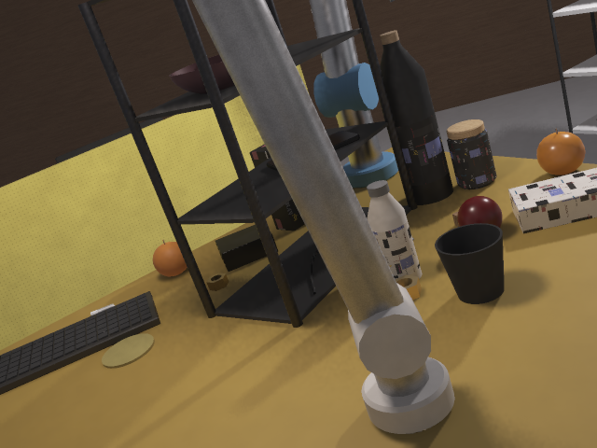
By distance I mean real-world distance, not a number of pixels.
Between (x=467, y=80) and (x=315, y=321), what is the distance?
388.0cm

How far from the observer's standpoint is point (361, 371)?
793 mm

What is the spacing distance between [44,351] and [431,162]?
0.74 metres

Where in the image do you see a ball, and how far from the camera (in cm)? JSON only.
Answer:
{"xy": [479, 212], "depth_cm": 97.4}

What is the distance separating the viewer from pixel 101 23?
4.84 m

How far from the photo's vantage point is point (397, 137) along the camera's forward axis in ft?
3.79

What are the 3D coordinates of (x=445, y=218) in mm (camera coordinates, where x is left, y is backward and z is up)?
(-252, -1123, 9)

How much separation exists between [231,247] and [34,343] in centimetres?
38.2

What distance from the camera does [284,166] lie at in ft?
1.93

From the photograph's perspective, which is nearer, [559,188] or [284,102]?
[284,102]

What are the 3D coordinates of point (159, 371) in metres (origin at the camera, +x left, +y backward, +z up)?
(0.200, -0.947, -0.214)

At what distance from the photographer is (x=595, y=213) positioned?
95.8 centimetres

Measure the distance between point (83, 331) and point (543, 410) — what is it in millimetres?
776

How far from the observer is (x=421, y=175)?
3.885 ft

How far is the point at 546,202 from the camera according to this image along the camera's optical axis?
967 millimetres

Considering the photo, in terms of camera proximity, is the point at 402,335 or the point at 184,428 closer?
the point at 402,335

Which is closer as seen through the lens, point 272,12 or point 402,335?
point 402,335

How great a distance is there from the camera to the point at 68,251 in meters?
1.56
